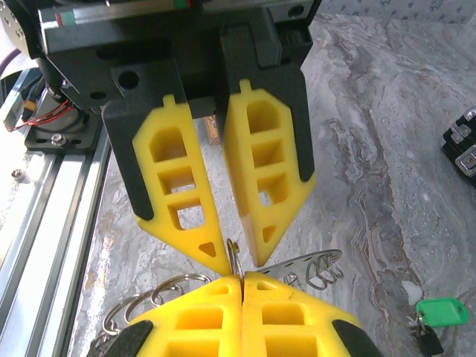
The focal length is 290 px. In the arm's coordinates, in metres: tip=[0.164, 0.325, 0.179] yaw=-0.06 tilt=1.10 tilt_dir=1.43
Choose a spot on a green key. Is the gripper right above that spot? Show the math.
Green key: pixel (440, 312)
Going straight down, the gripper lands at: (212, 351)
Gap right in the image ≈ 0.200 m
Gap up in the image ≈ 0.028 m
Image right, in the arm's axes = (cos(yaw), sin(yaw)) = (cos(-0.06), sin(-0.06)) = (0.998, -0.060)
Image up, in the arm's axes = (-sin(yaw), cos(yaw)) = (0.060, 0.998)
Move = gap right × image right + gap up × image up = 0.200 × (0.998, -0.060) + 0.028 × (0.060, 0.998) = (0.201, 0.016) m
New position = tip + move = (0.164, 0.325) + (0.201, 0.016) = (0.365, 0.341) m
Distance to move = √(0.201² + 0.016²) = 0.202 m
Lined up (within 0.02 m)? 0.202 ≥ 0.02, so no
